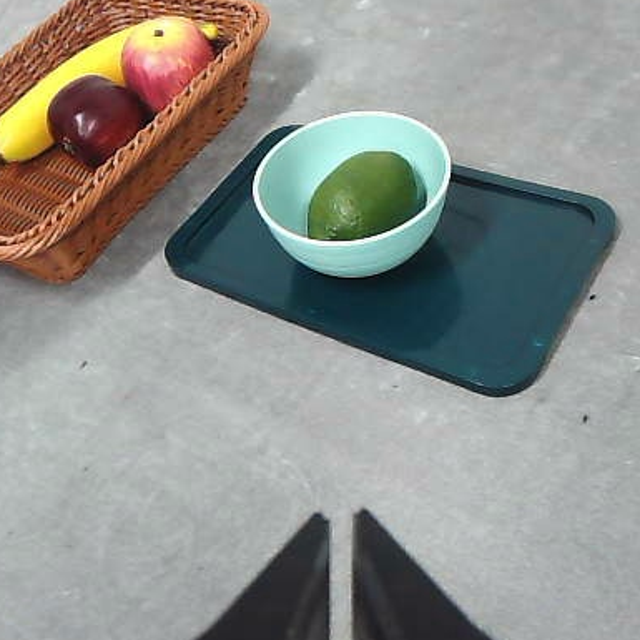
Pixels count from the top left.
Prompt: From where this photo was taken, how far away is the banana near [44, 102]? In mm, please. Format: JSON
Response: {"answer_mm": 570}

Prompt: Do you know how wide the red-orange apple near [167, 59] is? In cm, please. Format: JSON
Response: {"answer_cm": 6.9}

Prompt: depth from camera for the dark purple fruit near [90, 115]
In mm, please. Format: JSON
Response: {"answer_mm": 532}

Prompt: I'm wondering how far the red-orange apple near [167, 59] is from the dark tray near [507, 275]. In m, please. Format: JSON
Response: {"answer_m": 0.294}

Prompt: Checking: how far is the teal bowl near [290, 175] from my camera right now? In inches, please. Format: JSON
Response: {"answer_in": 18.4}

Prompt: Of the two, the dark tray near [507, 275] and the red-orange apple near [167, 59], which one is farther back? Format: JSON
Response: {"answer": "red-orange apple"}

